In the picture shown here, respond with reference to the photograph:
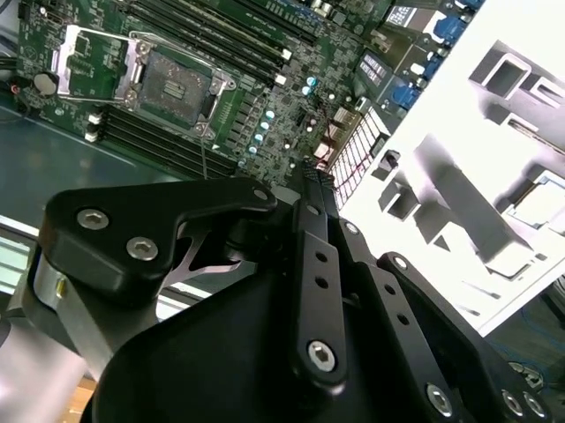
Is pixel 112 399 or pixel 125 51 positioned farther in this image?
pixel 125 51

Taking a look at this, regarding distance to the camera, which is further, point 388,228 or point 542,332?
point 542,332

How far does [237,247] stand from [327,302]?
0.041 m

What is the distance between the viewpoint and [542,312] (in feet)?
5.388

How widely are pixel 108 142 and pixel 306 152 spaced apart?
0.206m

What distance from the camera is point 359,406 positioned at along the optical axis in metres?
0.066

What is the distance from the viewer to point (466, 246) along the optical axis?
43.7cm

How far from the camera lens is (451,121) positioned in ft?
1.160

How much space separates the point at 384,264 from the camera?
116mm

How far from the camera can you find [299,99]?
0.334 meters

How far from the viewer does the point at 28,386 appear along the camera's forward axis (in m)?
0.374

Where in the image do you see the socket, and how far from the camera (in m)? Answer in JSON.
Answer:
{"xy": [172, 84], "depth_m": 0.329}

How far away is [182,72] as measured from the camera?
1.061 feet

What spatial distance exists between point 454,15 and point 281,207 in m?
0.163

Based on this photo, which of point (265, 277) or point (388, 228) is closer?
point (265, 277)

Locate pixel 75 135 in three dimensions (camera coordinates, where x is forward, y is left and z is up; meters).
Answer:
(0.363, 0.215, 0.078)

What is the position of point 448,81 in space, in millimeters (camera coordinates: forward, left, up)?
(178, -86, 66)

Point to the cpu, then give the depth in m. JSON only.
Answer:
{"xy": [540, 201], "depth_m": 0.380}

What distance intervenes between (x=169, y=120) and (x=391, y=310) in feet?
1.047
